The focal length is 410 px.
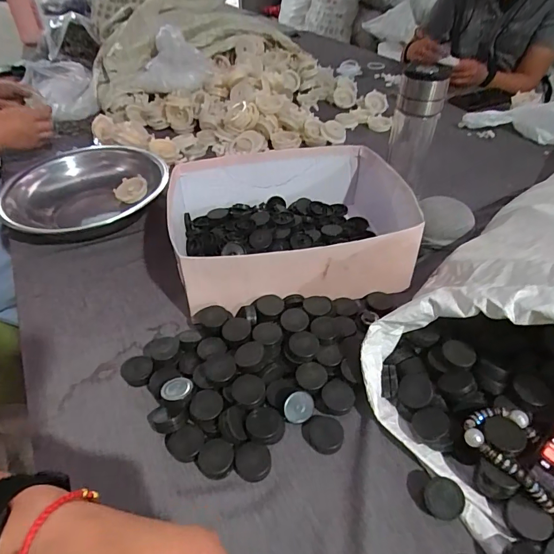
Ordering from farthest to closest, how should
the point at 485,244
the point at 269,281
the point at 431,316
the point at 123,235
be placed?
the point at 123,235 → the point at 485,244 → the point at 269,281 → the point at 431,316

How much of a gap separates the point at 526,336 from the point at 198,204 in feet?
1.55

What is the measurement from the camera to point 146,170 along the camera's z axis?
73.1 cm

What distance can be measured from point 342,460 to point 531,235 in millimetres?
353

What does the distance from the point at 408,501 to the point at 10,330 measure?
92.9 cm

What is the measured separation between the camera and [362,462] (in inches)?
14.76

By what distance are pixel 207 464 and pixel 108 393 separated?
139 millimetres

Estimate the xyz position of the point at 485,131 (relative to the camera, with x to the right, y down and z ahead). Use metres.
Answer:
(0.465, -0.325, 0.906)

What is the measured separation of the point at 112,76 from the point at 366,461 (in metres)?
1.08

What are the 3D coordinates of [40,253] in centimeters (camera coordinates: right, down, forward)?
(-36.0, -3.5, 61.9)

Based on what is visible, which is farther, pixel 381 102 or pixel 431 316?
pixel 381 102

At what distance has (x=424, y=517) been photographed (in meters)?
0.35

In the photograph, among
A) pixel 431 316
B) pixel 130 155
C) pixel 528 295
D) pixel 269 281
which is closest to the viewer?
pixel 528 295

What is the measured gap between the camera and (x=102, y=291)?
544 mm

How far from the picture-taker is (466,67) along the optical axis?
1188 millimetres

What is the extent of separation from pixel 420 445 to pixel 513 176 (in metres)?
0.70

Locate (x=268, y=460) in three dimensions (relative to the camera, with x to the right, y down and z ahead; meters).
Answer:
(-0.008, 0.169, 0.375)

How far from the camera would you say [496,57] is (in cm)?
121.3

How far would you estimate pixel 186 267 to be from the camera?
44.1cm

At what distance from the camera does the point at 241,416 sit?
393 mm

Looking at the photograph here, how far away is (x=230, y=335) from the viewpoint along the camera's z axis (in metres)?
0.45

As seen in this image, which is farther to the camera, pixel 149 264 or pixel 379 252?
pixel 149 264

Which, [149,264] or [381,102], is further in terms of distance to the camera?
[381,102]
